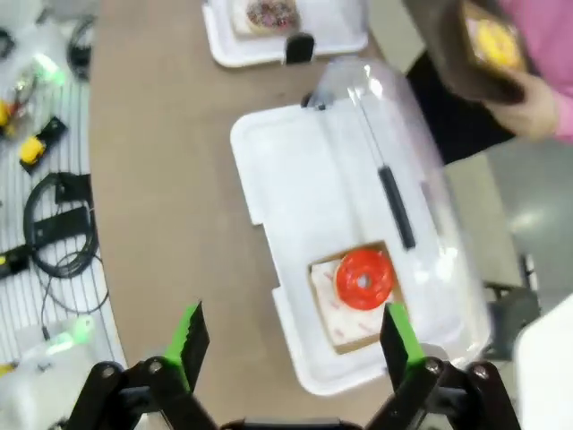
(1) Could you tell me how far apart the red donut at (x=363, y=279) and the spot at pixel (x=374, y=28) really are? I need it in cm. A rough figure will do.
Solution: 181 centimeters
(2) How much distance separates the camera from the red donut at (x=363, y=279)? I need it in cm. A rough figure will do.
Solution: 47 centimeters
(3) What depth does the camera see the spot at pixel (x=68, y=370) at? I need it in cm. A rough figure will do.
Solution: 45 centimeters
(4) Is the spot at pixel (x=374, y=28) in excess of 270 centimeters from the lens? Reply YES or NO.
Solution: NO
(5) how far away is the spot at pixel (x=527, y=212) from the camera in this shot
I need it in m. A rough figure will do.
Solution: 1.66 meters
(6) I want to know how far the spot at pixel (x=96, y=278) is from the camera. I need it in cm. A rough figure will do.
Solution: 59 centimeters
